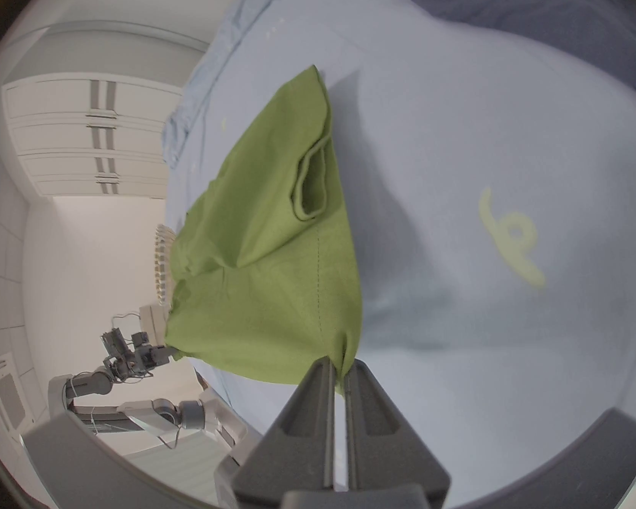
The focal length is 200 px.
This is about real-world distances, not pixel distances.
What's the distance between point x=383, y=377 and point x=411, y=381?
19 millimetres
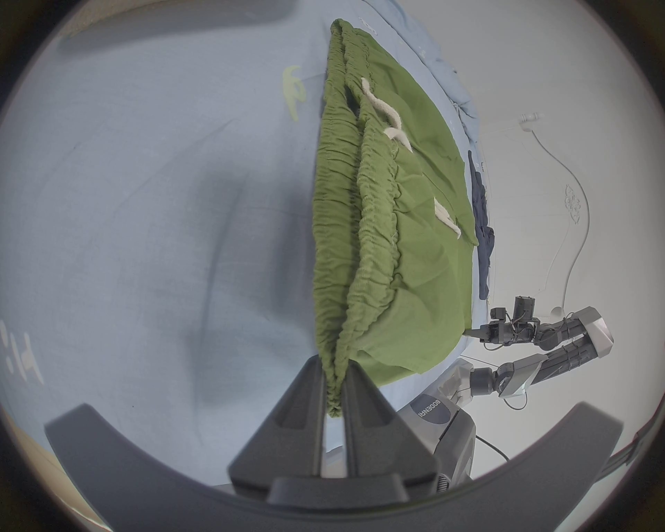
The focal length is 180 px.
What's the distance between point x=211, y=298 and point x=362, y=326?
72 millimetres
